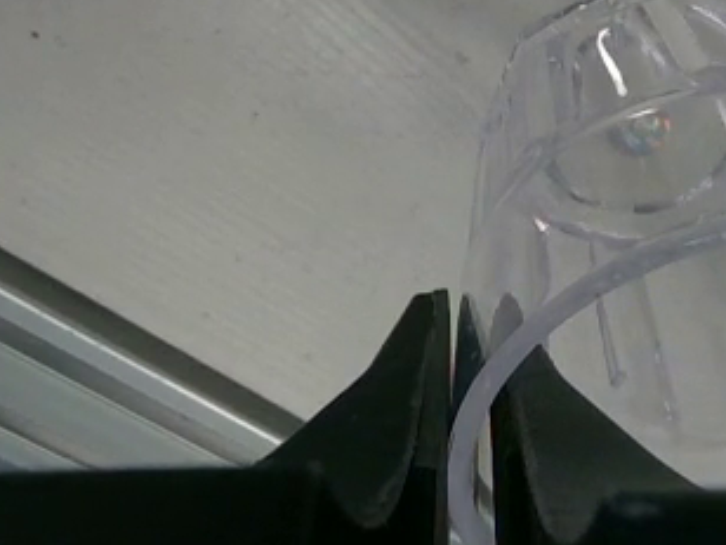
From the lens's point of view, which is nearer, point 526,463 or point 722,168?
point 526,463

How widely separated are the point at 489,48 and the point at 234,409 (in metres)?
0.14

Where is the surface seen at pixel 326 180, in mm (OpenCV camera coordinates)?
(-9, -25, 247)

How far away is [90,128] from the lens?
0.783 ft

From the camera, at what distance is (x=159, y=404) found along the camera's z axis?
292mm

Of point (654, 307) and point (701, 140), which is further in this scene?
point (654, 307)

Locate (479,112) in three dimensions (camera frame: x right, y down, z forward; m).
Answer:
(0.030, -0.041, 0.234)

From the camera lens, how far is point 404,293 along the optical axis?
270 mm

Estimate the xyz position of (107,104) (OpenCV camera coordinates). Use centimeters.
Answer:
(-6.3, -4.2, 23.5)

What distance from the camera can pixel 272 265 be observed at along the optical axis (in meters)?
0.26

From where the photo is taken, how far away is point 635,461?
82mm

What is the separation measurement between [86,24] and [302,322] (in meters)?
0.10

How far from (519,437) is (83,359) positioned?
215mm

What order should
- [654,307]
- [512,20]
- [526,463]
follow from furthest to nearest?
[654,307], [512,20], [526,463]

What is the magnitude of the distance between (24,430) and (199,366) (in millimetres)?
57

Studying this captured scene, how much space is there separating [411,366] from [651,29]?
0.14 metres

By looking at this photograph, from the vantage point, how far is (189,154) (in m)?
0.24

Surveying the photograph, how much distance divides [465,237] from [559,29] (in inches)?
2.59

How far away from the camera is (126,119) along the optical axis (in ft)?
0.78

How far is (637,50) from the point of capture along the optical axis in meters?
0.22

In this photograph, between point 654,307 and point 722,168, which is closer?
point 722,168

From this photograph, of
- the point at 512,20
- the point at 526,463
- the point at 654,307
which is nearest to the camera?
the point at 526,463

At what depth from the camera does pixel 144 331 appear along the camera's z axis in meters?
0.28
